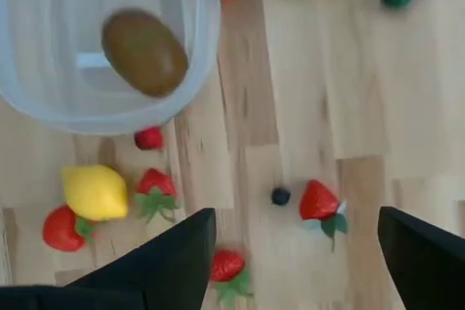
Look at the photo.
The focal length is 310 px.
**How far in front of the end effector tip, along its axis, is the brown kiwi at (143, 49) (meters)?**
0.146

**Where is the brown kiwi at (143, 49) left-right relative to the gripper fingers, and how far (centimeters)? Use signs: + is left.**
10.2

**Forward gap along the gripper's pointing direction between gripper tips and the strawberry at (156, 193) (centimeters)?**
12.7

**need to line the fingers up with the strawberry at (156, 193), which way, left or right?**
left

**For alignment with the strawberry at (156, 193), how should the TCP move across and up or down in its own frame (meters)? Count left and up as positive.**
0.100, -0.050

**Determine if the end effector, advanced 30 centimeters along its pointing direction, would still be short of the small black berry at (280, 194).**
nope

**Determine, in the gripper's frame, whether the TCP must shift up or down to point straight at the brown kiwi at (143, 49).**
up

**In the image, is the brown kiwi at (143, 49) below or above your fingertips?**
above

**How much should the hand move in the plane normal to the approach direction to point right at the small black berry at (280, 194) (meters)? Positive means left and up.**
0.002, -0.054

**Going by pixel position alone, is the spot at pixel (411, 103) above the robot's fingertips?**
yep

